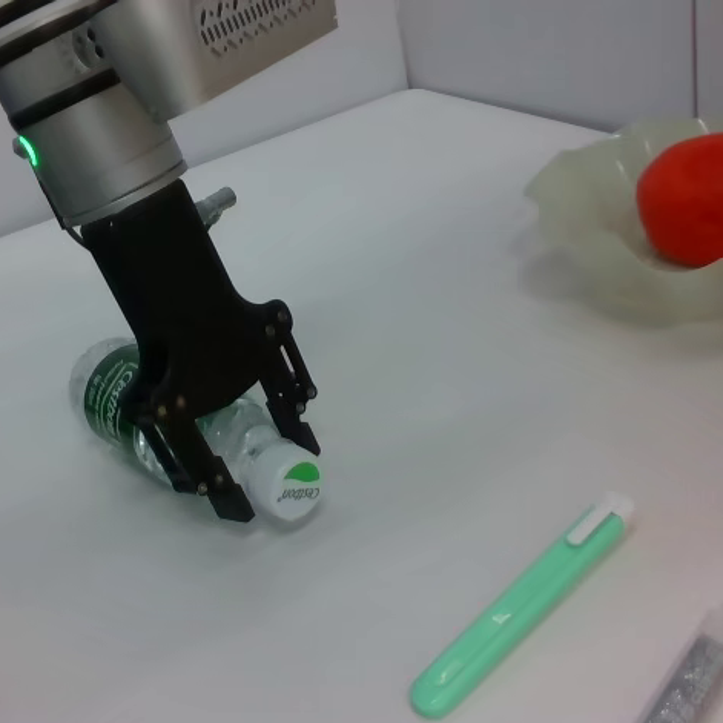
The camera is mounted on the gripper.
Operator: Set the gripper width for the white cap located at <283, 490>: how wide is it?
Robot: About 3.5 centimeters across.
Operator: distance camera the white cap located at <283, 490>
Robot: It's about 41.7 centimeters away.
